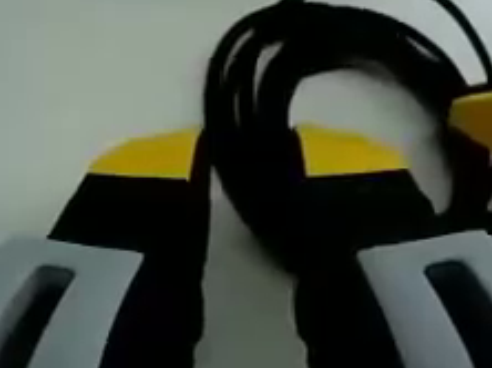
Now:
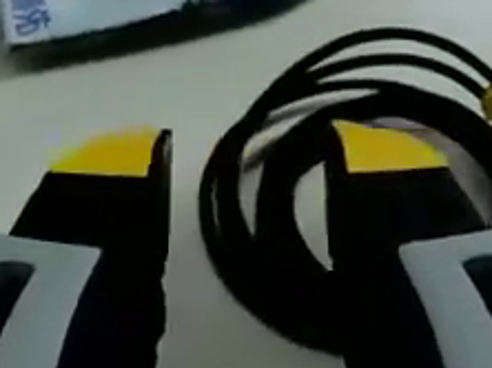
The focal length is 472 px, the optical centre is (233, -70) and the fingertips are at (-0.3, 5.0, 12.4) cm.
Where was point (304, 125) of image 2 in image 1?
[298, 46]
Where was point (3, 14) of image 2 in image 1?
out of view
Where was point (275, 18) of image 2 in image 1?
out of view
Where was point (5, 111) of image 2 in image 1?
out of view
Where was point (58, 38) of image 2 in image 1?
out of view
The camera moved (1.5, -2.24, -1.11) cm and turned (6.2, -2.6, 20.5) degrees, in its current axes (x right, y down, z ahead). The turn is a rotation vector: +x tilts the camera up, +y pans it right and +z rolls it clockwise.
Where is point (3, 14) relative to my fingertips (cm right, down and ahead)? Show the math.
Match in image 1: out of view, so can't triangulate
Depth by eye ≈ 17.1 cm
Right of the camera ≈ -9.2 cm
Down from the camera ≈ 3.4 cm
Offset = (right, down, depth) − fingertips = (-9.2, 3.4, 17.1) − (-0.3, 5.0, 12.4) = (-8.9, -1.6, 4.7) cm
If I closed now, would that point be between the fingertips? no
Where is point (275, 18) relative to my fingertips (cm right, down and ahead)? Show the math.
Match in image 1: out of view, so can't triangulate
Depth by eye ≈ 20.7 cm
Right of the camera = (x − centre x) × depth ÷ focal length = (275 − 233) × 20.7 ÷ 472 = 1.8 cm
Down from the camera = (y − centre y) × depth ÷ focal length = (18 − (-70)) × 20.7 ÷ 472 = 3.9 cm
Offset = (right, down, depth) − fingertips = (1.8, 3.9, 20.7) − (-0.3, 5.0, 12.4) = (2.1, -1.1, 8.3) cm
If I closed now, would that point be between the fingertips? no
